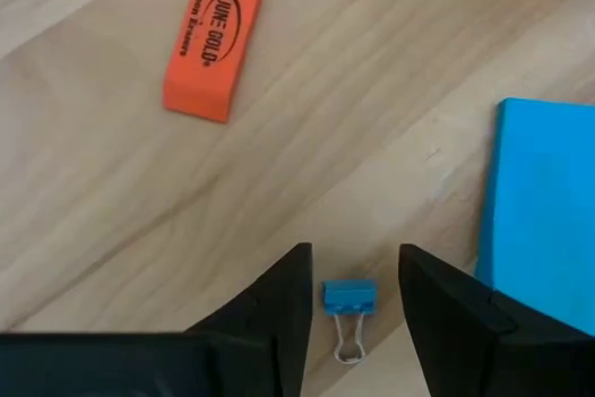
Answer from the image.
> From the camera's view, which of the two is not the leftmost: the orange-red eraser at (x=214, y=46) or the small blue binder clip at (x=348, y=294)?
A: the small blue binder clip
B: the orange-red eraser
A: the small blue binder clip
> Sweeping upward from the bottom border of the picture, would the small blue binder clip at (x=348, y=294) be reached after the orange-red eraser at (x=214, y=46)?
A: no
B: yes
A: no
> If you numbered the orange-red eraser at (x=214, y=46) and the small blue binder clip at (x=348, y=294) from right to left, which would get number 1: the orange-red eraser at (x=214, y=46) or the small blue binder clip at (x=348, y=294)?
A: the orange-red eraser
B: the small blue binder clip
B: the small blue binder clip
